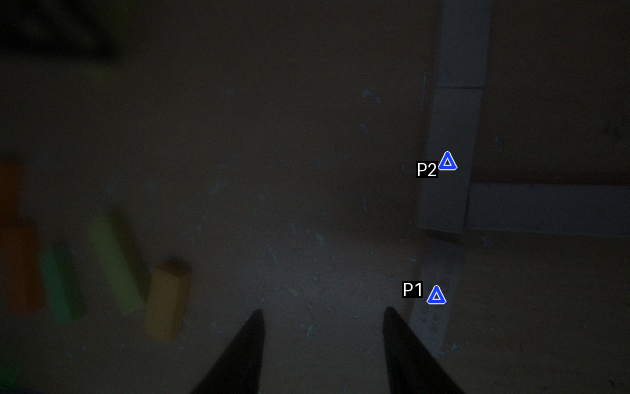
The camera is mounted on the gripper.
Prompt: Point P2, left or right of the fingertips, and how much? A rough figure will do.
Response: Right by 0.09 meters

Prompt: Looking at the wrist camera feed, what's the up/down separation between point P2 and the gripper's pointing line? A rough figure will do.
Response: Up by 0.04 meters

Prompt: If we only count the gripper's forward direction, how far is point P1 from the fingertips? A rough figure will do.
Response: 0.05 meters

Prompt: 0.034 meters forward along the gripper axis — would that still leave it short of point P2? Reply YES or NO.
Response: YES

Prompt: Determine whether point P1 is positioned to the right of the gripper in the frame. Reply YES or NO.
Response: YES

